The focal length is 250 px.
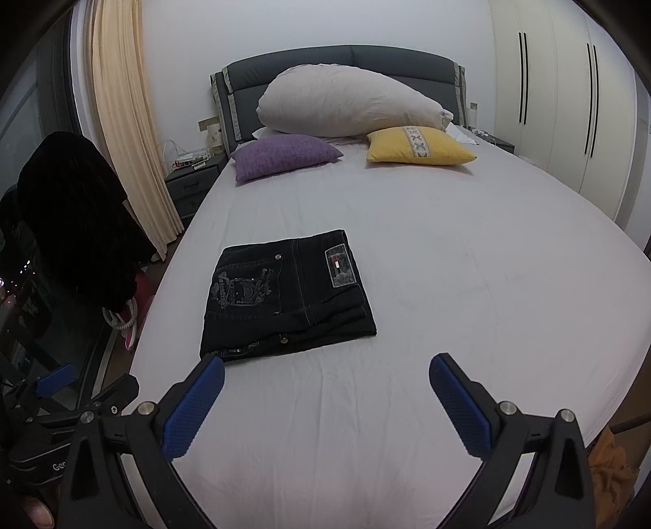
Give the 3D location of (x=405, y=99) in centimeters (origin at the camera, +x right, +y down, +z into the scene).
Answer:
(40.7, -97.6, 100.5)

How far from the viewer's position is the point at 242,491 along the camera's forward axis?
19.9 centimetres

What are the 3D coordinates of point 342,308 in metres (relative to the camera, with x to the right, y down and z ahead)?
(0.021, 0.035, 0.364)

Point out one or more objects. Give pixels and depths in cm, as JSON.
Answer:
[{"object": "purple cushion", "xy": [285, 157], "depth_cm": 91.9}, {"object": "yellow cushion", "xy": [418, 147], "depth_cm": 85.6}, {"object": "long beige pillow", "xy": [349, 104], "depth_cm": 106.4}, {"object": "bed", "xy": [488, 285], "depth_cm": 41.0}]

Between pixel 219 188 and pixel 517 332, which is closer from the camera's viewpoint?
pixel 517 332

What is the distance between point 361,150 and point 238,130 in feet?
3.880

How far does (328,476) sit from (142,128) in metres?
2.340

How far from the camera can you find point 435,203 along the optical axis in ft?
2.185

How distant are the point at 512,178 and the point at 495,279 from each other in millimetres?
825

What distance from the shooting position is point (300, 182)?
87.0cm

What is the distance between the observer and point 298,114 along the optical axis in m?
1.154

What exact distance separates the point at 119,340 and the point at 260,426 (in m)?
1.465

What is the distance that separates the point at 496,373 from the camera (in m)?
0.280

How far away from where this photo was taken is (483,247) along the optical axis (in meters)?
0.496

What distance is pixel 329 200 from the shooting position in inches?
28.63

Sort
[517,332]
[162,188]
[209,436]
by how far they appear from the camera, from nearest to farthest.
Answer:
[209,436] < [517,332] < [162,188]

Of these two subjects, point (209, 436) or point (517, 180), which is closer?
point (209, 436)

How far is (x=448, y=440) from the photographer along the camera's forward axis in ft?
0.742
